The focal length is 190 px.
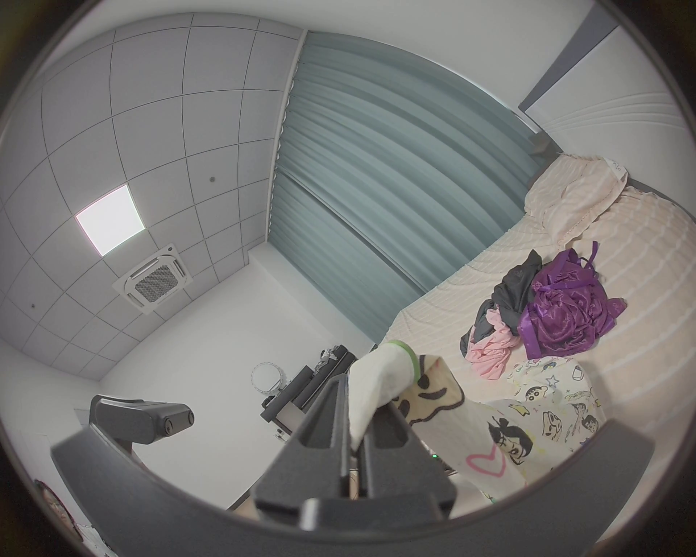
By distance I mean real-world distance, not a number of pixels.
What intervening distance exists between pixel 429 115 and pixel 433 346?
5.304ft

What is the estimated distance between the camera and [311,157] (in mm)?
1907

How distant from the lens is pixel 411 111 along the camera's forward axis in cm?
112.2

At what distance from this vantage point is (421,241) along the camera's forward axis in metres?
1.731

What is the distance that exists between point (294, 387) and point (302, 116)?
3443 mm

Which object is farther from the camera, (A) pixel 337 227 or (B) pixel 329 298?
(B) pixel 329 298

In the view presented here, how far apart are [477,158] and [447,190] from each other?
353mm

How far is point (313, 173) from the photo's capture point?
6.597 ft

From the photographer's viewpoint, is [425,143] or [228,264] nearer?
[425,143]

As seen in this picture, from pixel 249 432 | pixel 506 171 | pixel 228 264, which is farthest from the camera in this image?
pixel 228 264

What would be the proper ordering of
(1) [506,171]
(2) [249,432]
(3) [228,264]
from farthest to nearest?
1. (3) [228,264]
2. (2) [249,432]
3. (1) [506,171]

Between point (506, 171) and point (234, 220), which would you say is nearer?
point (506, 171)

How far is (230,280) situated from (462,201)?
12.333ft

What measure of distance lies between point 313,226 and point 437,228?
1.615 metres

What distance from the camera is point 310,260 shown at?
9.842 ft

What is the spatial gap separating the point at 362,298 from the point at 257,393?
2222mm

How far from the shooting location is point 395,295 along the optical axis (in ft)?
7.529

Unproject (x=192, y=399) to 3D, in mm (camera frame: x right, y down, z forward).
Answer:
(-2385, 1855, 2058)

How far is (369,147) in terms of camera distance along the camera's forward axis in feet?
4.889

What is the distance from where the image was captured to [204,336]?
2.595 meters

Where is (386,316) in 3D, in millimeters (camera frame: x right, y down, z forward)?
(559, 541, 2634)

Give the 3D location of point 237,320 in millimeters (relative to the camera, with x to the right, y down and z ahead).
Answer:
(-1902, 717, 2936)

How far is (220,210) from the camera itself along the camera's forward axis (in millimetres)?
2116
